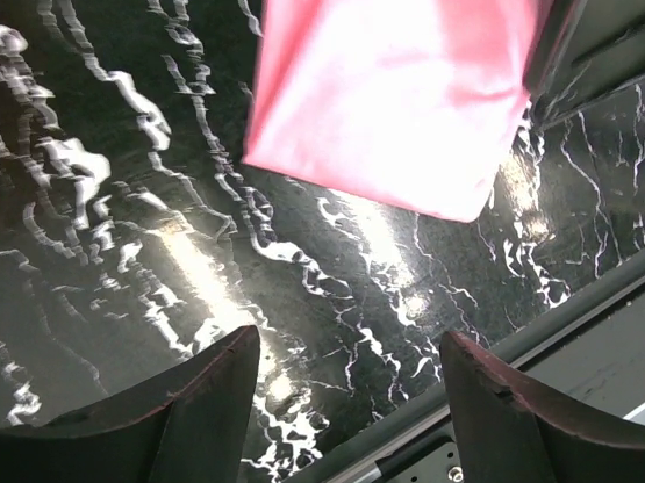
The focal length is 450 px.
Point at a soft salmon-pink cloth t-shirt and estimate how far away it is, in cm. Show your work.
Location: (392, 98)
Edge pixels: (257, 71), (522, 112)
Span in the image = sqrt((522 - 257)**2 + (112 - 71)**2) = 268 px
True span ~ 18.6 cm
Depth = focal length * true span / span in the image = 450 * 18.6 / 268 = 31.2 cm
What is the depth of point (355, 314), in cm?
36.7
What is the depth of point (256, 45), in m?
0.298
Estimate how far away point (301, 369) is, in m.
0.367
